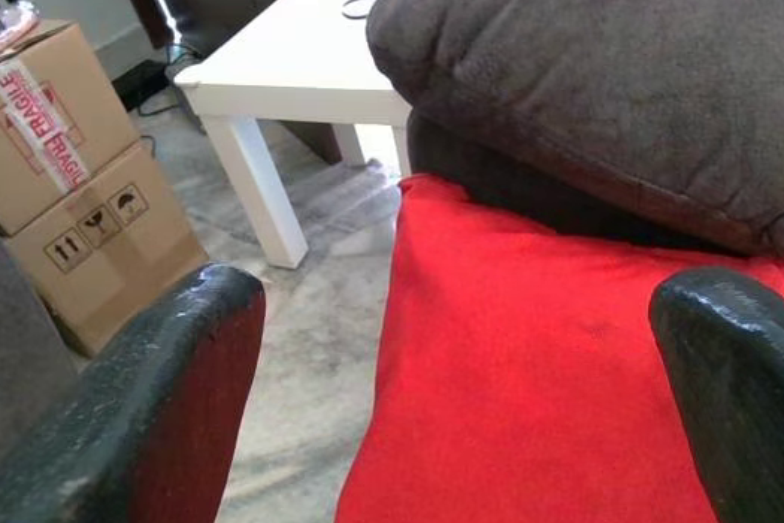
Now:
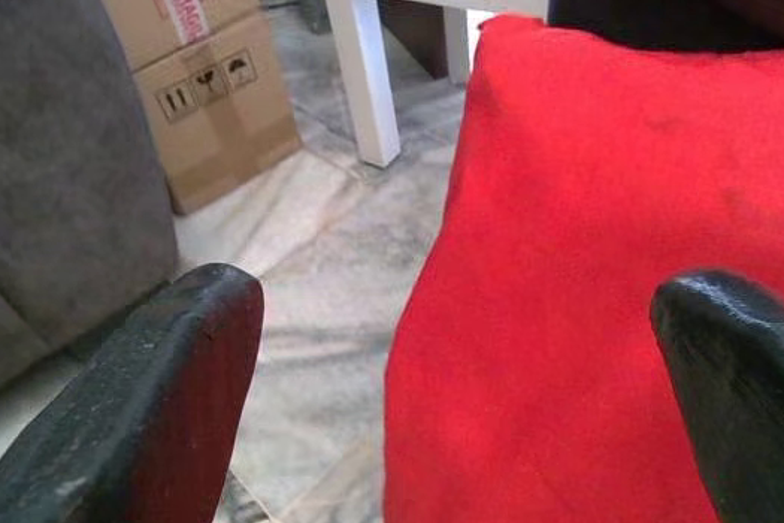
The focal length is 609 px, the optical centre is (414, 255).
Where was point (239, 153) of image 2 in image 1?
[145, 283]
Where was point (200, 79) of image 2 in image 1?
[89, 223]
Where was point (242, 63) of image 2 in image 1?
[131, 196]
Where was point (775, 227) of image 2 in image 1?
[633, 418]
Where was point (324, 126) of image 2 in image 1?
[227, 233]
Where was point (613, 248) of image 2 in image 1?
[499, 441]
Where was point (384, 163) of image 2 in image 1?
[294, 264]
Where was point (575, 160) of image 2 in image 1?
[451, 355]
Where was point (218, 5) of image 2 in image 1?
[95, 147]
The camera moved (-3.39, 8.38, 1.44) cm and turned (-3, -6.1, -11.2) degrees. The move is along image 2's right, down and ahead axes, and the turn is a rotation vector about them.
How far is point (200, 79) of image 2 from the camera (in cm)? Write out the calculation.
Match in image 1: (89, 223)
Lens distortion: small
Corrected for the turn = (89, 223) rotated by (3, 6.1, 11.2) degrees = (181, 139)
Shift in y = 139 - 79 = 60 px
Pixels from centre = 139 - 255 = -116 px
Depth = (focal length * move down - pixels from centre * move ahead) / shift = (609 * 8.38 - (-116) * 1.44) / 60 = (5103.42 - (-167.04)) / 60 = 5270.46 / 60 = 87.8 cm
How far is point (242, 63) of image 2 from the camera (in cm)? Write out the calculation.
Match in image 1: (131, 196)
Lens distortion: small
Corrected for the turn = (131, 196) rotated by (3, 6.1, 11.2) degrees = (223, 121)
Shift in y = 121 - 63 = 58 px
Pixels from centre = 121 - 255 = -134 px
Depth = (focal length * move down - pixels from centre * move ahead) / shift = (609 * 8.38 - (-134) * 1.44) / 58 = (5103.42 - (-192.96)) / 58 = 5296.38 / 58 = 91.3 cm
